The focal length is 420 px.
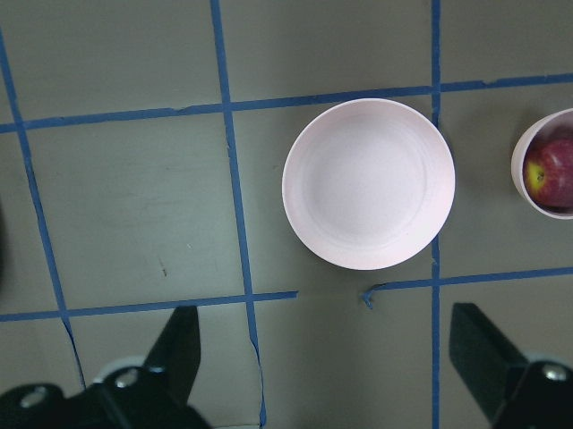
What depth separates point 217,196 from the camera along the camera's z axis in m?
0.506

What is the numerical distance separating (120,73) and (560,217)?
0.516 m

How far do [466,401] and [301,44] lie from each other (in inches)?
20.55

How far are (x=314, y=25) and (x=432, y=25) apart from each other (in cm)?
13.2

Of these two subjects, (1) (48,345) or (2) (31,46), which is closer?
(2) (31,46)

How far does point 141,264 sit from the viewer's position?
0.525 metres

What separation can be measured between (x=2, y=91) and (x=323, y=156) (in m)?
0.373

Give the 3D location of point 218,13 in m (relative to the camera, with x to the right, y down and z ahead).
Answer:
(-0.083, -0.218, 0.458)

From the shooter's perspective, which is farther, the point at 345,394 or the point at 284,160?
the point at 345,394

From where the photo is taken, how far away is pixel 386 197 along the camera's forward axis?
50.5cm

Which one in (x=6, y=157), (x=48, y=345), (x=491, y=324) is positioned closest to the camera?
(x=491, y=324)

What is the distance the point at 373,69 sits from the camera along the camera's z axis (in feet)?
1.558

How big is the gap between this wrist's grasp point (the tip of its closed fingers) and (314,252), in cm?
33.6

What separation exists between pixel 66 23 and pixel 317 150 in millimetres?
309

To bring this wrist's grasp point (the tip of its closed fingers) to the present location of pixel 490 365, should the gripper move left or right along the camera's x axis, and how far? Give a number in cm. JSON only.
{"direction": "right", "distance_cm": 4.3}

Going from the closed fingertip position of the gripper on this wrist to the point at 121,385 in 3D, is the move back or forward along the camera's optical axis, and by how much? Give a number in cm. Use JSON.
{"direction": "back", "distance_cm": 6.2}

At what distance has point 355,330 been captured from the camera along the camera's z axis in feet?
1.812

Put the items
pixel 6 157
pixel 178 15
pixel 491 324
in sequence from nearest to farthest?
pixel 491 324 < pixel 178 15 < pixel 6 157

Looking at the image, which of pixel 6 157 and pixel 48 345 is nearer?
pixel 6 157

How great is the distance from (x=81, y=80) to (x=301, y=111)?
0.823 feet

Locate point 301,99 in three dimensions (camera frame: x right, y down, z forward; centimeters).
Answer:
(0.9, -13.0, 48.1)

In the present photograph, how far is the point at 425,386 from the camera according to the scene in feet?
1.887

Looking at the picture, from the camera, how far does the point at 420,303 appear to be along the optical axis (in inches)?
21.45

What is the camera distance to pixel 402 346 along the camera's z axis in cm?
56.0

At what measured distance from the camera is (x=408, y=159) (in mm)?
494

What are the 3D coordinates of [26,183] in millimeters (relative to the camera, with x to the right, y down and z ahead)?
(-319, -35, 498)

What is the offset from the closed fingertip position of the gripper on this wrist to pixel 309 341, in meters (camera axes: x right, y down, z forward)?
(0.009, 0.133, 0.396)
